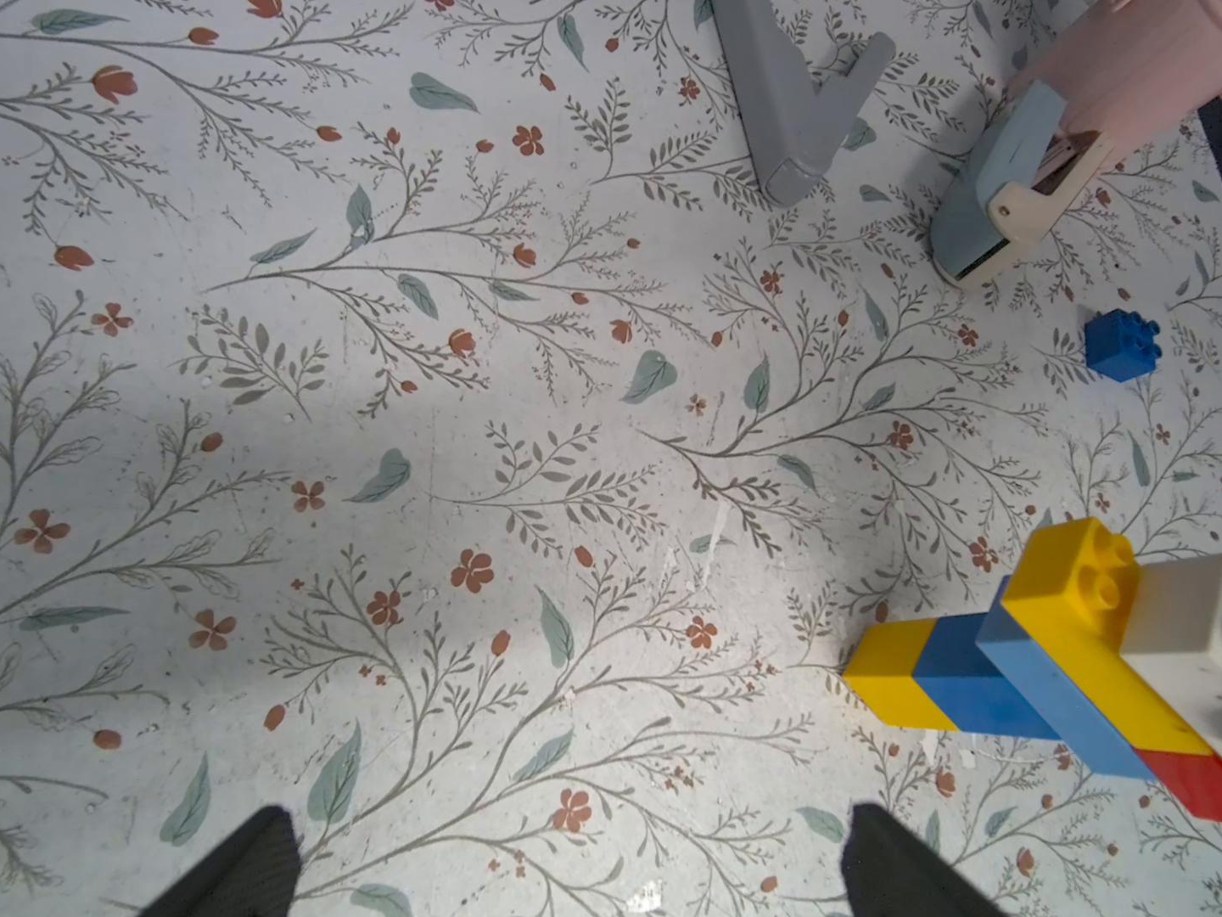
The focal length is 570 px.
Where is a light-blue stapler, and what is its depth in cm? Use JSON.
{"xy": [1022, 178], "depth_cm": 33.4}
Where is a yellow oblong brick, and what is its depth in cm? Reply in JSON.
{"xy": [881, 681], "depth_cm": 25.2}
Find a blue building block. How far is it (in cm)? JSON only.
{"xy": [966, 684], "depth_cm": 21.8}
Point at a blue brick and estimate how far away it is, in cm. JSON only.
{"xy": [1118, 337], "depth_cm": 36.0}
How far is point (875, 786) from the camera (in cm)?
26.5
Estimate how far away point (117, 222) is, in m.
0.220
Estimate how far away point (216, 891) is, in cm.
7.4
